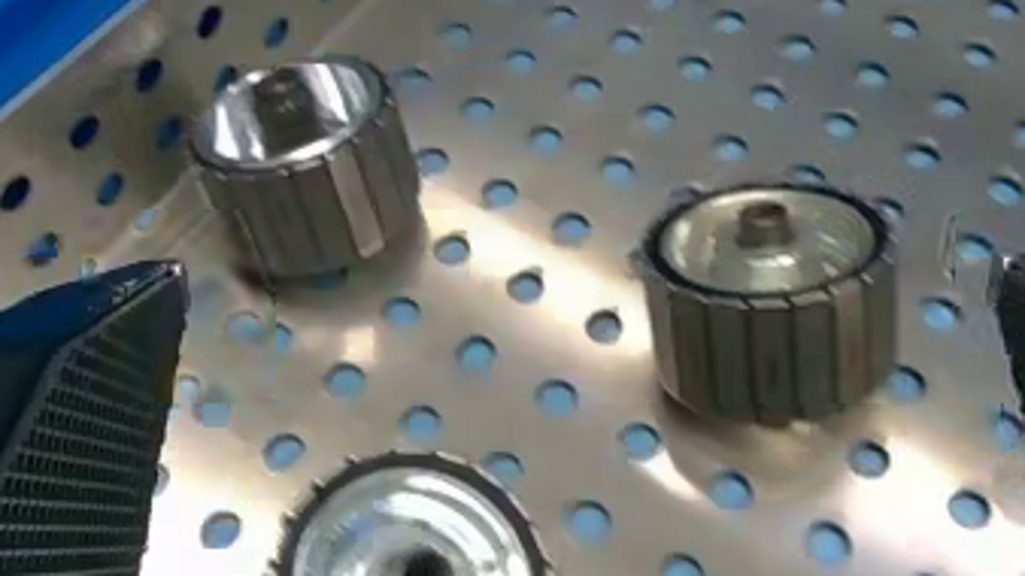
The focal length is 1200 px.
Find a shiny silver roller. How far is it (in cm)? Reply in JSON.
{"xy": [768, 280], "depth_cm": 18.3}
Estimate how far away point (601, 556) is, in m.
0.188
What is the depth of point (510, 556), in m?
0.165
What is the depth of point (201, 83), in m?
0.237
